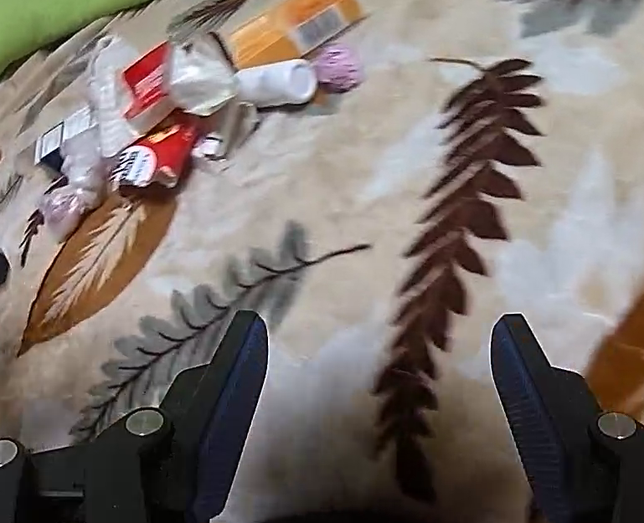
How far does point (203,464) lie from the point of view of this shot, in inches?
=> approx. 3.2 in
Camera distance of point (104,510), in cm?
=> approx. 6.5 cm
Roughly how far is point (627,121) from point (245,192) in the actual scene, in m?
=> approx. 0.220 m
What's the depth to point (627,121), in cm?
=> approx. 21.1 cm
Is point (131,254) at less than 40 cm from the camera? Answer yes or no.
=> yes
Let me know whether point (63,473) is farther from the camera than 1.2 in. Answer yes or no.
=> yes
